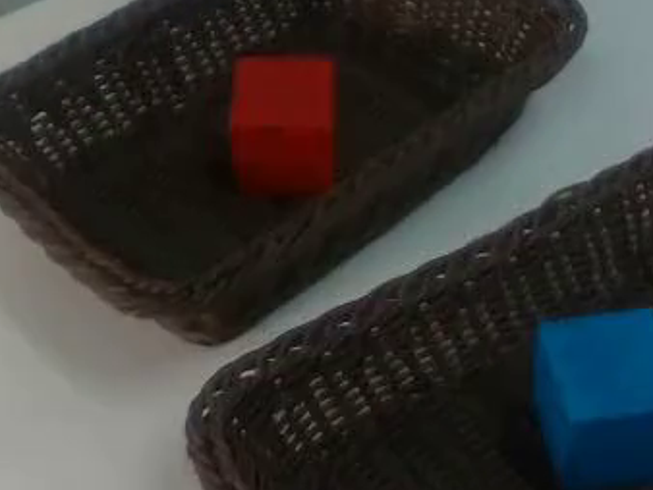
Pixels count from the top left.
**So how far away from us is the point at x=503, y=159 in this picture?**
63 centimeters.

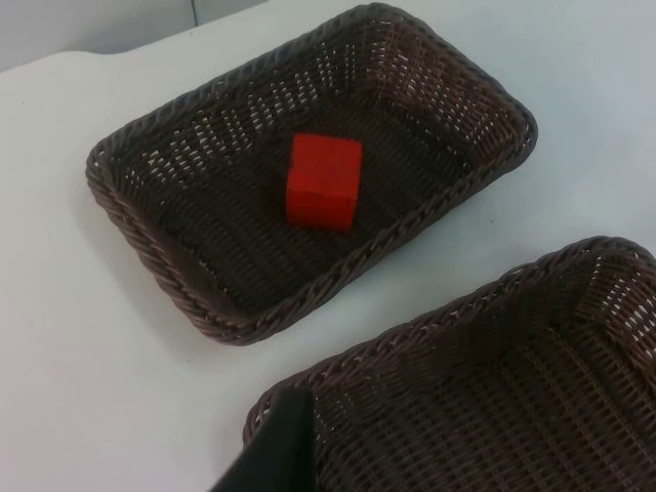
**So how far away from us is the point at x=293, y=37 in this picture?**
60 centimeters.

